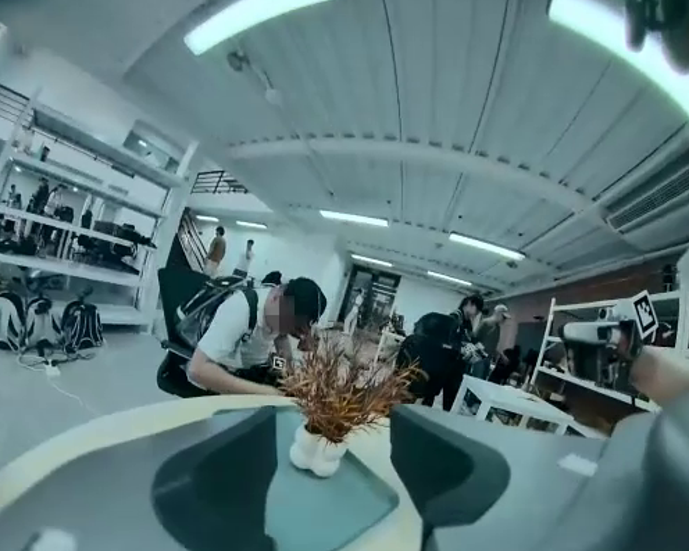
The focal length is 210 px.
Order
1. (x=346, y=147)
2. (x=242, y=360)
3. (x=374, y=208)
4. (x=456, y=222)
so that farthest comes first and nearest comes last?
(x=374, y=208) → (x=456, y=222) → (x=346, y=147) → (x=242, y=360)

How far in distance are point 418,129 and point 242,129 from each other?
2250 millimetres

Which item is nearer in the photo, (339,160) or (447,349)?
(447,349)

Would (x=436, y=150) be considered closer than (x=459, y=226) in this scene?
Yes

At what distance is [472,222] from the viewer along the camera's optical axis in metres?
3.110

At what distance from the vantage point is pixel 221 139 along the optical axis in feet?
8.836

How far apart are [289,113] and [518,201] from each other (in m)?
2.900

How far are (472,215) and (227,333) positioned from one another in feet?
11.396

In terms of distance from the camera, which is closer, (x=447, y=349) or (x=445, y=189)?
(x=447, y=349)

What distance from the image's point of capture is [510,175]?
176.8cm

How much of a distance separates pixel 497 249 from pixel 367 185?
7.178 feet

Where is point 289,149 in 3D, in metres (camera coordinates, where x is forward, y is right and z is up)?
(2.490, -0.681, 1.645)

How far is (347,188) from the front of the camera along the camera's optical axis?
341.8 cm

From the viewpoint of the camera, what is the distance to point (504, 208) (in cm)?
244.3

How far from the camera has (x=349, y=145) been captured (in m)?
2.270

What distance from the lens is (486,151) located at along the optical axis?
178.2 cm

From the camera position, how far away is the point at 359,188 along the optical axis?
333.6 centimetres

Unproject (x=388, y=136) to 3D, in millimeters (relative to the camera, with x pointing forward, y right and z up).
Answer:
(2102, 481, 1519)

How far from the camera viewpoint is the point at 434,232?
382.1 centimetres

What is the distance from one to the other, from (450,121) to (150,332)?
3982 mm

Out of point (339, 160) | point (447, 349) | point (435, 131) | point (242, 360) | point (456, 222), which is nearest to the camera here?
point (242, 360)

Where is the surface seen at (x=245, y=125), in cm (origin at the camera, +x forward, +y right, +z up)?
(235.6, -127.0, 203.0)

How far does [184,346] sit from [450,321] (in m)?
1.408
